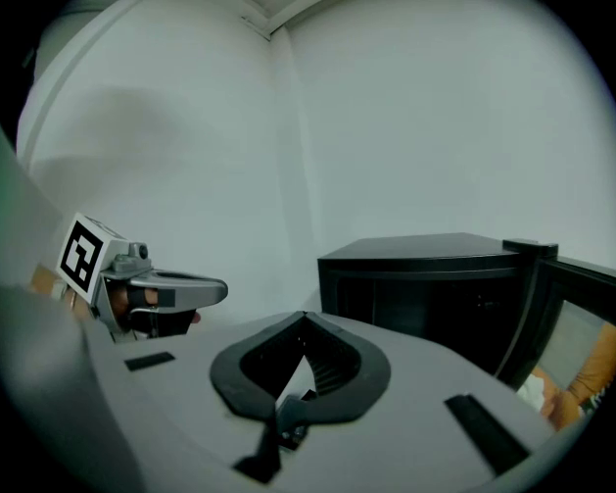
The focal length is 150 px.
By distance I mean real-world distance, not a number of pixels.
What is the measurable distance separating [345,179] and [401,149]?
22.7 centimetres

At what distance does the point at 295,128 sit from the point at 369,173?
388mm

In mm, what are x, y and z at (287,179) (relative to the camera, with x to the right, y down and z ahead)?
(-90, -291, 604)

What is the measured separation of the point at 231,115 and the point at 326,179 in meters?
0.49

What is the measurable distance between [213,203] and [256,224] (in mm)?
183

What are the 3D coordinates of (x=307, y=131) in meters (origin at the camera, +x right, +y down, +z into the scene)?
(-0.003, -0.505, 0.550)

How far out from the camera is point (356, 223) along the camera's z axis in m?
0.54

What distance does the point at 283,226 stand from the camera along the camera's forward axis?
655 mm

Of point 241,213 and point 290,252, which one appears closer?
point 241,213

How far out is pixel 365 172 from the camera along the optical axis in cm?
47.8

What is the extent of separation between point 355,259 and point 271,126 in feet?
2.48

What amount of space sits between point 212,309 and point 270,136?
0.78 m

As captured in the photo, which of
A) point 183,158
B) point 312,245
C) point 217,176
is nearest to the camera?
point 183,158

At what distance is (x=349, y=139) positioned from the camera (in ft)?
1.56

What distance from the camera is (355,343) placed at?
0.07 m

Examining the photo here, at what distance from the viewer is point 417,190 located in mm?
401

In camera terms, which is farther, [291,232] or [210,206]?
[291,232]

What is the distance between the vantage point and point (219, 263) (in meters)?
0.44

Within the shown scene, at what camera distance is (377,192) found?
47.4cm

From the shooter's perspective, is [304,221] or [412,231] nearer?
[412,231]

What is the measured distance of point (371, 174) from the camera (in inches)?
18.47

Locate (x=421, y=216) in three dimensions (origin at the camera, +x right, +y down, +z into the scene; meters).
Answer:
(0.376, -0.099, 0.412)

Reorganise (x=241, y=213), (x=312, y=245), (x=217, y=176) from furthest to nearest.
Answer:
1. (x=312, y=245)
2. (x=241, y=213)
3. (x=217, y=176)
